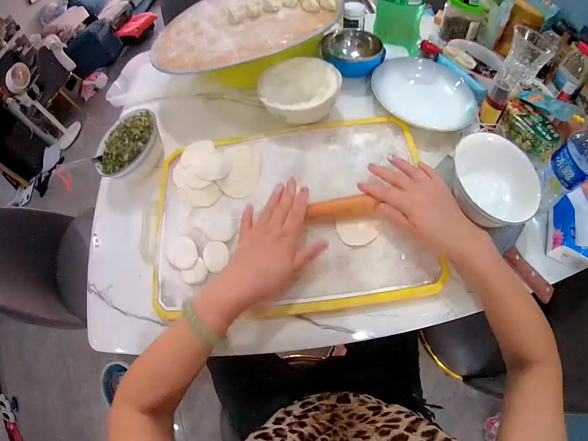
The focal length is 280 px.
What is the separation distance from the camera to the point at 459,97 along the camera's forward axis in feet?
1.357

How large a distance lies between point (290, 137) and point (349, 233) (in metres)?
0.187

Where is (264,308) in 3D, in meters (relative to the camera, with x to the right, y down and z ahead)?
(-0.041, 0.116, 0.354)

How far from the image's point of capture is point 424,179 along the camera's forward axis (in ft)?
1.114

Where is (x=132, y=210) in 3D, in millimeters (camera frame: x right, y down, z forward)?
(-297, -21, 447)

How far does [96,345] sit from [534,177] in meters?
0.823

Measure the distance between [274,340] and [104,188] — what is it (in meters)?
0.475

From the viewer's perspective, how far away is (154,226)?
1.381 feet

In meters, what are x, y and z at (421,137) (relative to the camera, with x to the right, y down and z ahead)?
(0.213, -0.143, 0.420)

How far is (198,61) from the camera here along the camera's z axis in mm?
391

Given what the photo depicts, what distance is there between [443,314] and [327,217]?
0.706ft

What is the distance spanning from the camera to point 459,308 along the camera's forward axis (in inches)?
12.99

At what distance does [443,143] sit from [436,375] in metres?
0.886

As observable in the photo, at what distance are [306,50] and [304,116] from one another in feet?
0.588

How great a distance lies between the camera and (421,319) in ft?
1.093

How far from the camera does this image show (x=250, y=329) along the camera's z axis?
1.166 ft

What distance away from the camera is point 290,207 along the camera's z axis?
0.365m

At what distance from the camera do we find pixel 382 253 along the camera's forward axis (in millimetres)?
356

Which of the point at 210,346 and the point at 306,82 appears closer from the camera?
the point at 210,346

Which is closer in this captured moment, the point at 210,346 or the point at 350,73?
the point at 210,346
